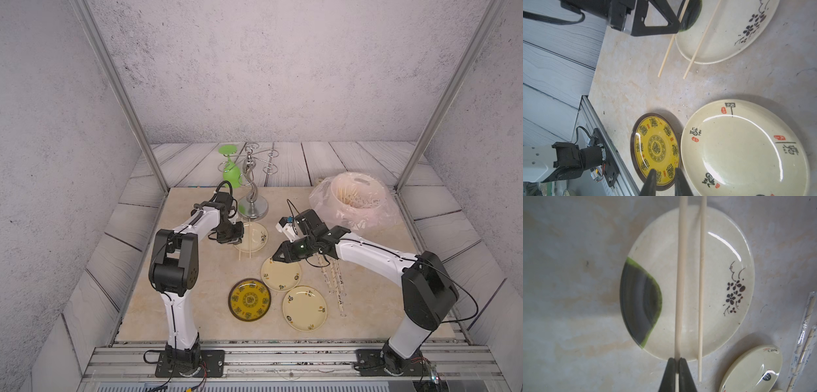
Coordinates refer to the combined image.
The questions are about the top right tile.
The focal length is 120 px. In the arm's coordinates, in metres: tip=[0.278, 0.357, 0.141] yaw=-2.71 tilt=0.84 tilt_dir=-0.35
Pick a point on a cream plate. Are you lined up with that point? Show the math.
Cream plate: at (737, 146)
Spot straight below the gripper: (666, 171)
Gap right in the picture ≈ 0.032 m
Gap up in the picture ≈ 0.000 m
Picture right, in the arm's axes = (cos(yaw), sin(yaw)) = (cos(-2.71), sin(-2.71)) = (-0.908, -0.418)
Picture up, in the arm's axes = (-sin(yaw), cos(yaw)) = (0.418, -0.908)
Move = gap right · picture right + gap up · picture up = 0.032 · (-0.908, -0.418) + 0.000 · (0.418, -0.908) = (-0.029, -0.013) m
Target = tip + move = (0.278, 0.357) + (-0.029, -0.013) = (0.249, 0.344) m
Length of the move = √((-0.029)² + (-0.013)²) = 0.032 m
Lined up (within 0.02 m)? 0.032 ≥ 0.02, so no
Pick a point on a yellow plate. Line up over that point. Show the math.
Yellow plate: at (656, 146)
Spot straight below the gripper: (666, 171)
Gap right in the picture ≈ -0.129 m
Gap up in the picture ≈ -0.025 m (as if seen from straight overhead; perspective puts the point's pixel above the landing spot)
Picture right, in the arm's axes = (cos(yaw), sin(yaw)) = (cos(-2.71), sin(-2.71)) = (-0.908, -0.418)
Picture up, in the arm's axes = (-sin(yaw), cos(yaw)) = (0.418, -0.908)
Move = gap right · picture right + gap up · picture up = -0.129 · (-0.908, -0.418) + (-0.025) · (0.418, -0.908) = (0.107, 0.077) m
Target = tip + move = (0.278, 0.357) + (0.107, 0.077) = (0.385, 0.434) m
Length of the move = √(0.107² + 0.077²) = 0.132 m
Lined up already (within 0.02 m)? 0.132 ≥ 0.02, so no
